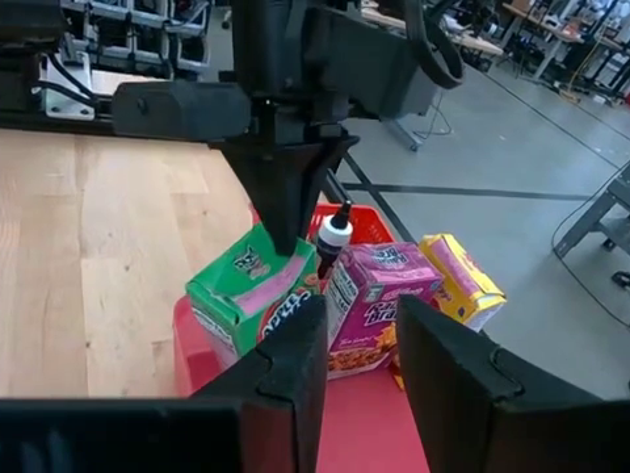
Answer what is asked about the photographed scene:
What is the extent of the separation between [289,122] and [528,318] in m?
1.98

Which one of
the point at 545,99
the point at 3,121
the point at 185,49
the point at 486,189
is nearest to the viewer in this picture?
the point at 3,121

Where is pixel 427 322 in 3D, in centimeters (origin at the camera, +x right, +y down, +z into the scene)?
(2.3, 1.7, 8.6)

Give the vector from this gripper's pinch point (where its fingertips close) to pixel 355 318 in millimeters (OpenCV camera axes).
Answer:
(18, 41, 204)

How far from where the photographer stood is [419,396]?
8.8 centimetres

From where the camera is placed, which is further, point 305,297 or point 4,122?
point 4,122

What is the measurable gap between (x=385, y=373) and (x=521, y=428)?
358 mm

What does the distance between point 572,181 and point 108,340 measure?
383.8cm

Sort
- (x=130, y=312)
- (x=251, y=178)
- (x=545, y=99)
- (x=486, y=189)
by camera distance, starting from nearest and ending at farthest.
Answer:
(x=251, y=178) < (x=130, y=312) < (x=486, y=189) < (x=545, y=99)

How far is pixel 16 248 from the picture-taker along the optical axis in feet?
1.20

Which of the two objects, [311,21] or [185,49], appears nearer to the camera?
[311,21]

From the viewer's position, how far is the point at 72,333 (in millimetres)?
328

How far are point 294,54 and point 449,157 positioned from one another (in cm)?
299.3

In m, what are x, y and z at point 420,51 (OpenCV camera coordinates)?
(0.045, -0.079, 0.181)

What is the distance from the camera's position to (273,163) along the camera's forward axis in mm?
229

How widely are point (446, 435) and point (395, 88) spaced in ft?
0.51

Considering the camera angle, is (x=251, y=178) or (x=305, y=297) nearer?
(x=251, y=178)

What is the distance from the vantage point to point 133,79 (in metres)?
0.65

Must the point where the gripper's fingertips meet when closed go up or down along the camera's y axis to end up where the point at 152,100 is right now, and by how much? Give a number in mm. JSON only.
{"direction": "up", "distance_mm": 72}

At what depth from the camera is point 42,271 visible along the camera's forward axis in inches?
14.14

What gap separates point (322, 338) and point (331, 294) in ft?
0.80

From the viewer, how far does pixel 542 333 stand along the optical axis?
72.97 inches

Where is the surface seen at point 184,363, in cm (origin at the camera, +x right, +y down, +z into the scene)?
(-9.1, 8.8, 29.6)

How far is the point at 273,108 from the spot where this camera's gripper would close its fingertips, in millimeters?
132

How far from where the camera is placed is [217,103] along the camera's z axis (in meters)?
0.17

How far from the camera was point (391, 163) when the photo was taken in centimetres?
264.0

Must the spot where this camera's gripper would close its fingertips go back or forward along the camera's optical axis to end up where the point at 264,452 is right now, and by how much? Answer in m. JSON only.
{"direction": "back", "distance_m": 0.067}
